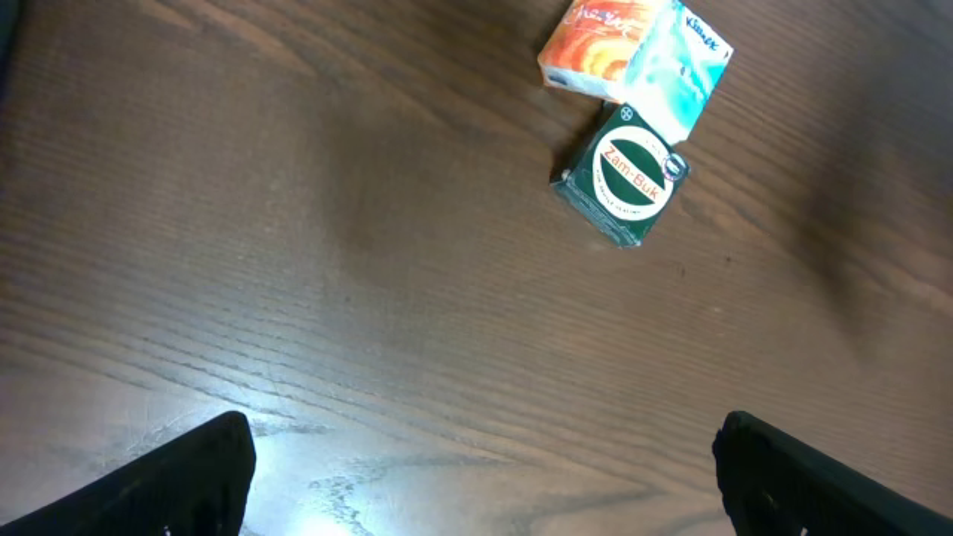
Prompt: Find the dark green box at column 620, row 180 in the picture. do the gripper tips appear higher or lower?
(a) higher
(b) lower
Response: b

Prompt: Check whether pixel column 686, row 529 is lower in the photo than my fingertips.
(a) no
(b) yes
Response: b

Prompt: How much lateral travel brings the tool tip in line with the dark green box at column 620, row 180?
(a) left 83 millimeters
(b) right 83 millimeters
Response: b

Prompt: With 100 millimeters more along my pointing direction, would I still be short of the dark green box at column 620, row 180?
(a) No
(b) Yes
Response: b

